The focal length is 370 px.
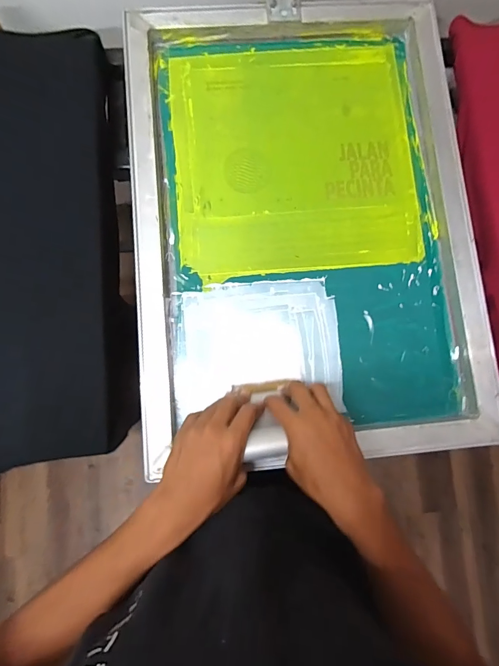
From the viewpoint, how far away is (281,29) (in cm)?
55.5

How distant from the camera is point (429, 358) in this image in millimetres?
505

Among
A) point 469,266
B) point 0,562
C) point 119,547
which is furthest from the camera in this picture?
point 0,562

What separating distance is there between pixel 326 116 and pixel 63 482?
1.370m

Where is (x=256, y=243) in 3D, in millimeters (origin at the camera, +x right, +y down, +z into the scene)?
(11, -129, 521)

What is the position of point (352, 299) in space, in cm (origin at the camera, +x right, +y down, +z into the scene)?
(14.6, -4.8, 51.2)

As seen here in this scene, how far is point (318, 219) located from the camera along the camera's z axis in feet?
1.732

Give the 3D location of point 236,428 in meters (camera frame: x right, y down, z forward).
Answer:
(-0.013, 0.095, 0.370)

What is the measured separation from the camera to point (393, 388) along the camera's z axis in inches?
19.53

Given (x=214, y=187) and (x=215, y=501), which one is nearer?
(x=215, y=501)

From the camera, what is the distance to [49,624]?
307 mm

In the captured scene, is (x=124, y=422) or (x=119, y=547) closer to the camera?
(x=119, y=547)

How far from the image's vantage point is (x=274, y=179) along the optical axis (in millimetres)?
540

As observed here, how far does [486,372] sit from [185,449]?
15.74 inches

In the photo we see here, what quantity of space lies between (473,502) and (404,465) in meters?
0.269

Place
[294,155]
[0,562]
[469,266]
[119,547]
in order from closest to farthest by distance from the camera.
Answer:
[119,547]
[469,266]
[294,155]
[0,562]

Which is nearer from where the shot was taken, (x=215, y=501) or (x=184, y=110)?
(x=215, y=501)

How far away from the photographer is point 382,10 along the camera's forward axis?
562mm

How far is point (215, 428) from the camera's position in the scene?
1.212 ft

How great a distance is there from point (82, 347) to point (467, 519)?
55.99 inches

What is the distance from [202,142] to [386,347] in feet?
1.320

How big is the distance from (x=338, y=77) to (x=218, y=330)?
428 mm

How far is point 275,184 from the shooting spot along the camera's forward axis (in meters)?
0.539
